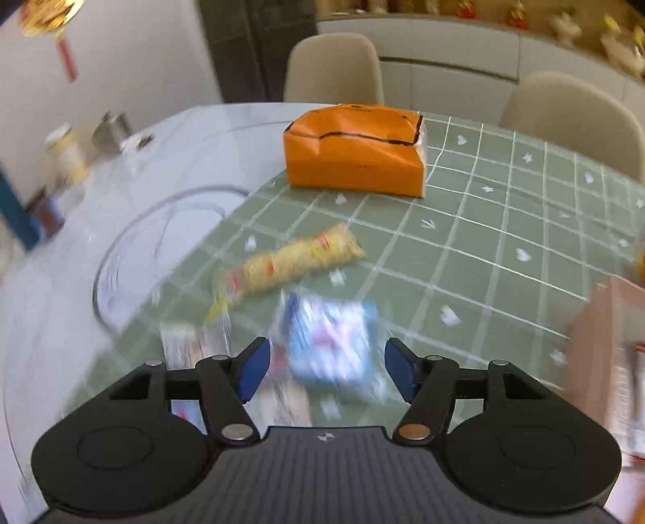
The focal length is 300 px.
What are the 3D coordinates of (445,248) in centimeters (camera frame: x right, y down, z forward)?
(10.7, -2.1, 25.6)

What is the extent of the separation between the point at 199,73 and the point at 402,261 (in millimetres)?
1859

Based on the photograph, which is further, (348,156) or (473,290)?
(348,156)

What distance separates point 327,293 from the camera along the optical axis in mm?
240

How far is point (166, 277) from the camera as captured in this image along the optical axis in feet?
0.912

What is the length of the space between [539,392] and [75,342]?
14.99 inches

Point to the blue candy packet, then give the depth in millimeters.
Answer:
(327, 338), 199 millimeters

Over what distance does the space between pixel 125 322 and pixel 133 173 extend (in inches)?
16.88

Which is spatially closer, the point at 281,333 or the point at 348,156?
the point at 281,333

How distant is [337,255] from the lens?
10.24 inches

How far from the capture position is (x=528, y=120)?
0.517 metres

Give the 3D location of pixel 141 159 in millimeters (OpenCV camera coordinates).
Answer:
(-429, -259, 558)

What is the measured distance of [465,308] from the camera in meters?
0.213

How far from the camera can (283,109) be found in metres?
0.586

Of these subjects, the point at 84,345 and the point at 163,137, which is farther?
the point at 163,137

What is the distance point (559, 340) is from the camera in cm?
17.7

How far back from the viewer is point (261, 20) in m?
1.075

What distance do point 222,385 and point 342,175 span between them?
0.877ft
